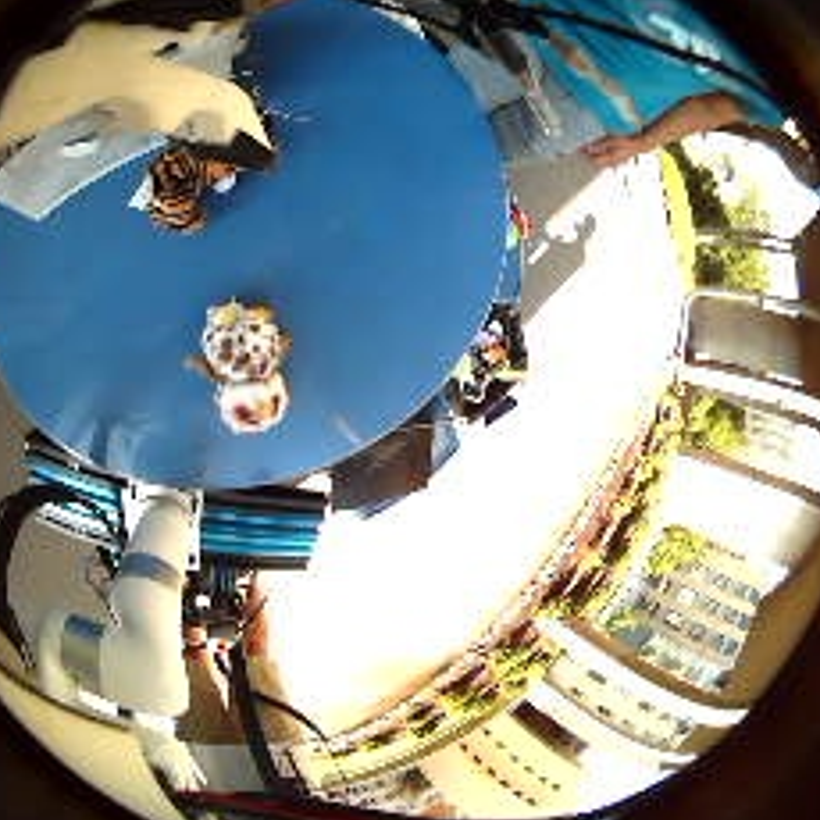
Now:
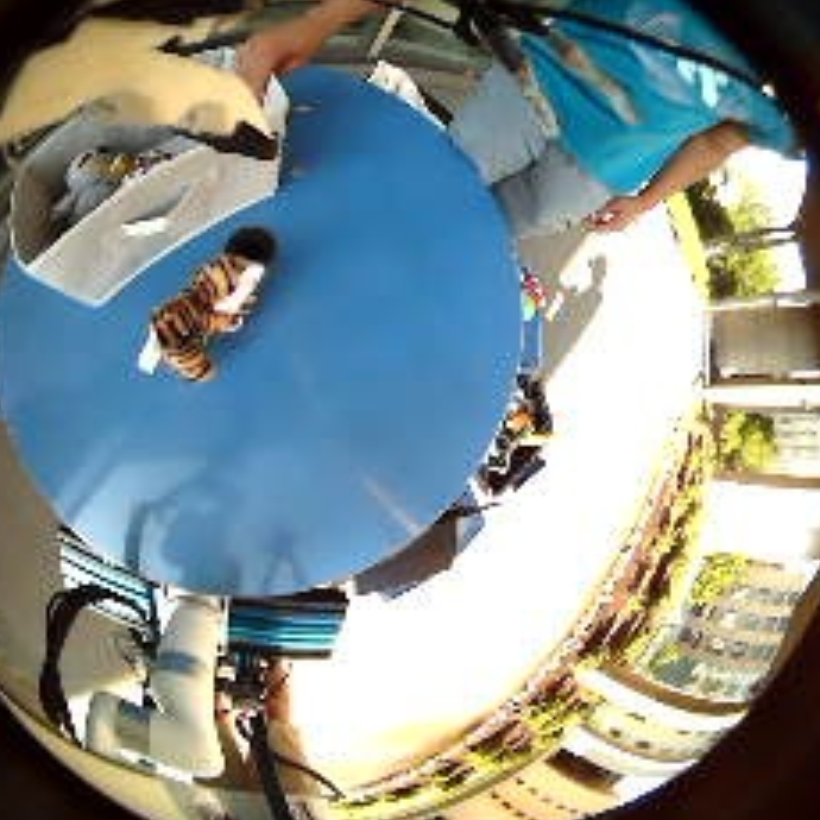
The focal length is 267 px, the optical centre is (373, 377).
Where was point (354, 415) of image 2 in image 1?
[339, 285]
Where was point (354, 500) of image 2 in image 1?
[335, 376]
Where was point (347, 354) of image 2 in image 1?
[334, 225]
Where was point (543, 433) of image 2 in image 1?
[518, 369]
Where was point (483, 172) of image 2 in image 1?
[480, 100]
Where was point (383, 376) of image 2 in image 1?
[369, 251]
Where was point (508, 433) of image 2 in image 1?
[483, 364]
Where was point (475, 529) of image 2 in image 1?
[450, 450]
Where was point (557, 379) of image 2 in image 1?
[535, 324]
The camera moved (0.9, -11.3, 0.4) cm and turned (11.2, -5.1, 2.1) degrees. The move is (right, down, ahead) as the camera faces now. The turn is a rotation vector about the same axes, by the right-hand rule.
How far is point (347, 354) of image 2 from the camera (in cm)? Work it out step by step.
Same point in image 1: (334, 225)
Lens distortion: too large to triangulate
Depth by eye ≈ 39.4 cm
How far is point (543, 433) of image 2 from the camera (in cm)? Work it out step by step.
Same point in image 1: (518, 369)
Lens distortion: too large to triangulate
Depth by eye ≈ 115.4 cm
